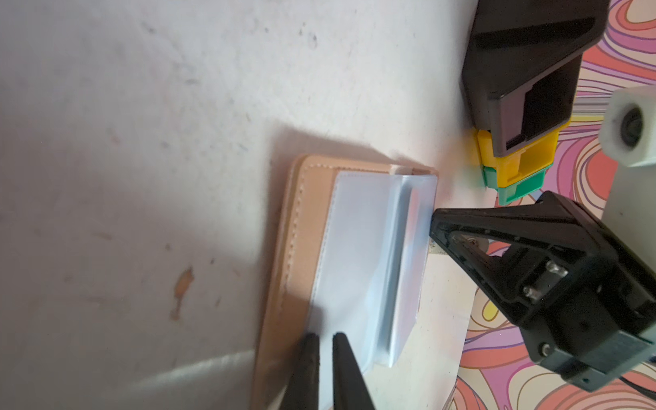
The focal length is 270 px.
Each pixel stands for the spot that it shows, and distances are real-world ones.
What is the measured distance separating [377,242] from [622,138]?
0.493 ft

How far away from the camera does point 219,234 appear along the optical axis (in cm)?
6.2

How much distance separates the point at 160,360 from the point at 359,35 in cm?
9.9

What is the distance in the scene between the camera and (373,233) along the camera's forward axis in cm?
11.9

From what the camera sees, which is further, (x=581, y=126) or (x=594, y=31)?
(x=581, y=126)

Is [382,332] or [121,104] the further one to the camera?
[382,332]

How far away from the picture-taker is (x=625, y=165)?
0.14 meters

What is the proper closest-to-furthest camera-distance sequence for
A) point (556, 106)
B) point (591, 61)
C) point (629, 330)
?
1. point (629, 330)
2. point (556, 106)
3. point (591, 61)

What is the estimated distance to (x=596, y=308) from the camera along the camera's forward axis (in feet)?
0.50

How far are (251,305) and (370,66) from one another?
0.08 metres

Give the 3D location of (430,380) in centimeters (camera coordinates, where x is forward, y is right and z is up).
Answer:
(35.6, 13.4, -21.3)

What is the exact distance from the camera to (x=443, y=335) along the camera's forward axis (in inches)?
14.86

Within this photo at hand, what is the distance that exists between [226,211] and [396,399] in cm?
23.7

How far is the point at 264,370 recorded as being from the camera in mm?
83

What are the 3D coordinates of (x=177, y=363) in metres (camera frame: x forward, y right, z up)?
(0.061, -0.034, -0.033)

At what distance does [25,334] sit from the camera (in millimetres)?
40

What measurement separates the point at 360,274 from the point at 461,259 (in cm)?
11.4

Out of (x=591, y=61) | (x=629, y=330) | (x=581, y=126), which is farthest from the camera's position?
(x=581, y=126)

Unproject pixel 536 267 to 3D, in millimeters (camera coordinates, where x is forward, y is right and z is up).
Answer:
(175, 134, -38)

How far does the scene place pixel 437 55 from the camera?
0.509 feet

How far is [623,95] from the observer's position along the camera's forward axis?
144 millimetres

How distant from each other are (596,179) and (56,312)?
3.088 feet
